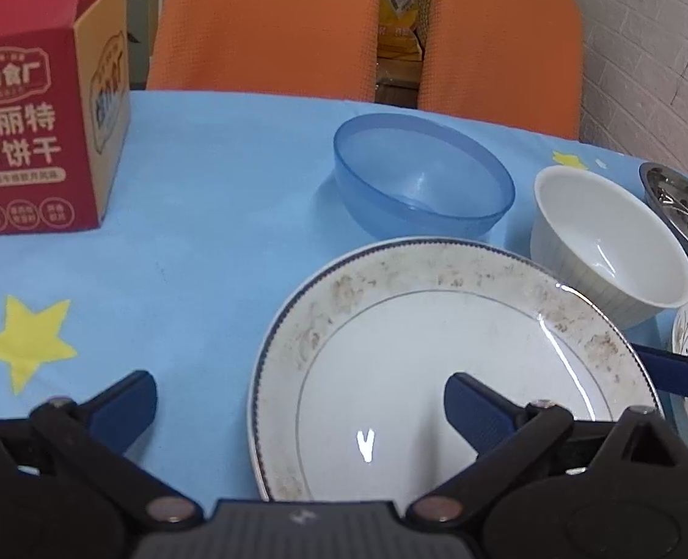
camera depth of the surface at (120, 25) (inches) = 8.5
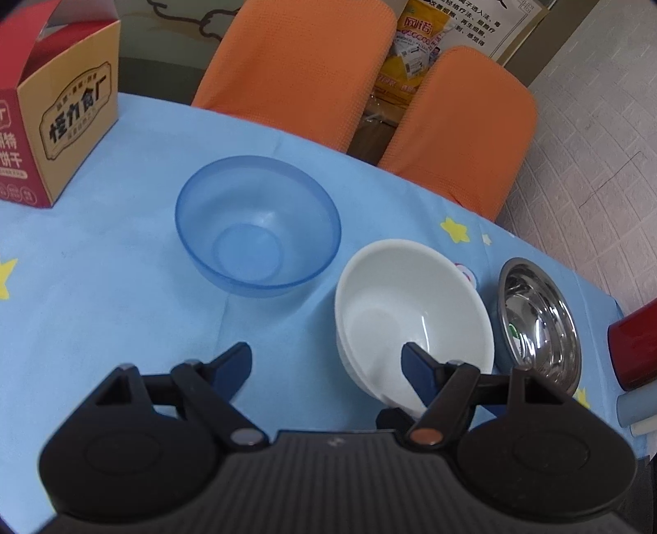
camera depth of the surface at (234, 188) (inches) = 7.8
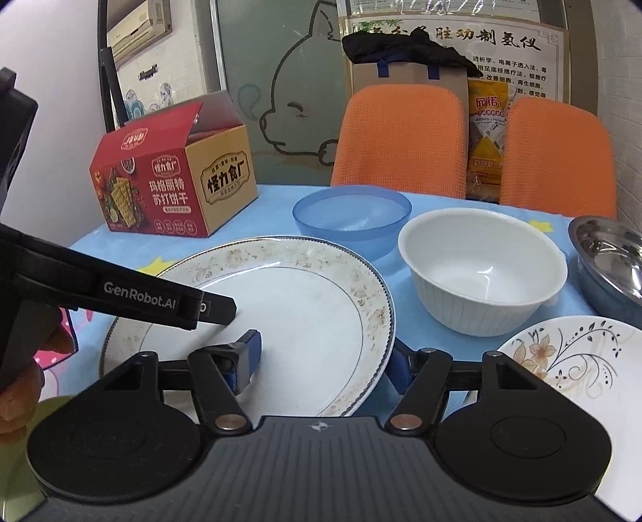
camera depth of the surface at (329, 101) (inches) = 48.9
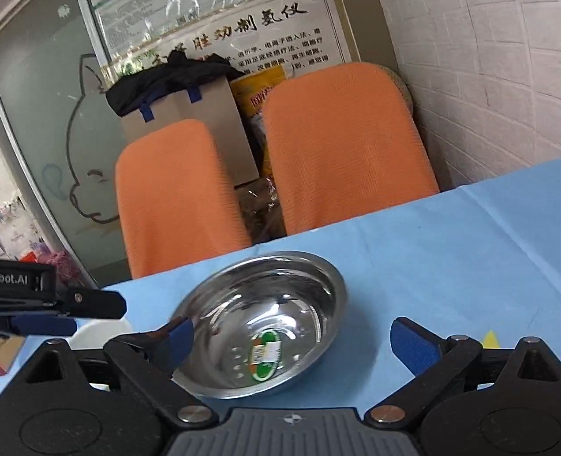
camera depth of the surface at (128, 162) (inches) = 32.5
